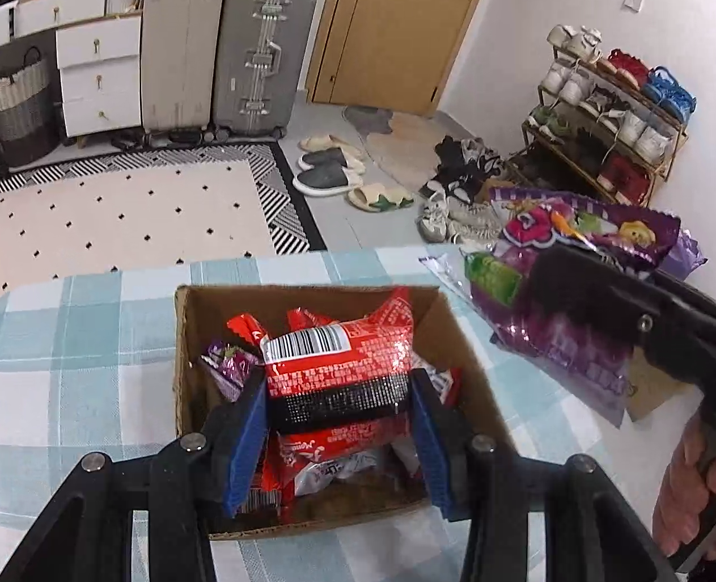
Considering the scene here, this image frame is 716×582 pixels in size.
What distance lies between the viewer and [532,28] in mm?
1358

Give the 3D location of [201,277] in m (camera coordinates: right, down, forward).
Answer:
(-0.164, -0.014, 0.341)

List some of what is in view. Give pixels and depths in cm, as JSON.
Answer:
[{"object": "blue checked tablecloth", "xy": [65, 371], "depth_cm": 22.7}, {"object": "brown cardboard box", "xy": [191, 359], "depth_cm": 21.0}, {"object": "shoe rack", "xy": [610, 121], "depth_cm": 95.4}, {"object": "dotted rug", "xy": [94, 211], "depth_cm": 88.2}, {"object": "red snack bag", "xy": [338, 359], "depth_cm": 11.6}]

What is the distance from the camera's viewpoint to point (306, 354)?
11.5 centimetres

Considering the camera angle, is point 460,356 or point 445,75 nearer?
point 460,356

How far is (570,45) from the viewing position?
98.7 centimetres

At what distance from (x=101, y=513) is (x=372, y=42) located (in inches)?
84.69

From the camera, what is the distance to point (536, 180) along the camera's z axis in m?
1.376

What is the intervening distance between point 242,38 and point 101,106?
0.621 m

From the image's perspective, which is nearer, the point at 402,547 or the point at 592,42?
the point at 402,547

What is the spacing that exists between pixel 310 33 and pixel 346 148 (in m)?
0.764

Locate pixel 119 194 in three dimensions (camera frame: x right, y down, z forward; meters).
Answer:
(-0.814, -0.331, 0.958)

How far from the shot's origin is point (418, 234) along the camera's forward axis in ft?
4.015

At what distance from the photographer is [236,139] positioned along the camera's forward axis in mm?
1329

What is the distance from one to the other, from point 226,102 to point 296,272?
1179 mm

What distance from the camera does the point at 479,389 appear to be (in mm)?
226

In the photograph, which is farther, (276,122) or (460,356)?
(276,122)

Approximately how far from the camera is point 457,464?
7.5cm
